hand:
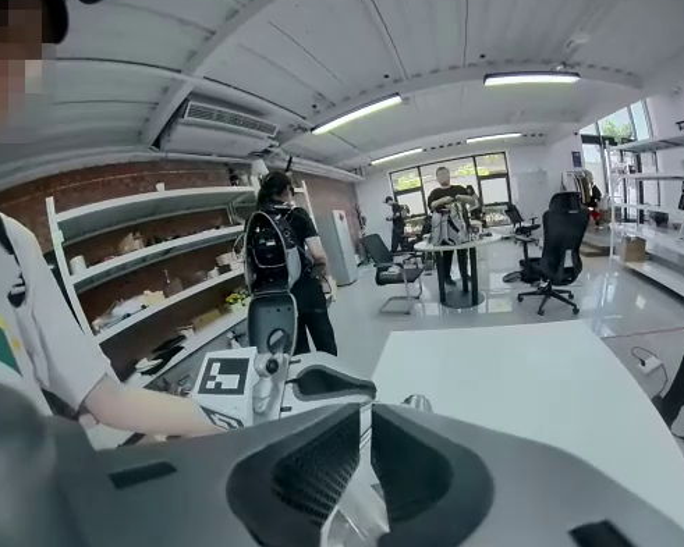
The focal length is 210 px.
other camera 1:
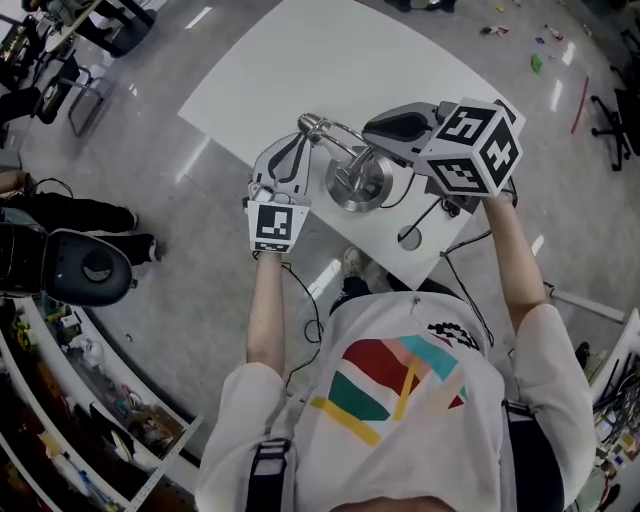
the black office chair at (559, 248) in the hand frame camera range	1.30 m
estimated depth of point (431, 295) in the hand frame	2.75 m
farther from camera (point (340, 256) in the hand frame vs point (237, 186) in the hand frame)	Point (340, 256) in the hand frame
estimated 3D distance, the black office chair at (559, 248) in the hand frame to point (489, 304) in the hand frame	0.99 m
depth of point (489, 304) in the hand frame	2.06 m
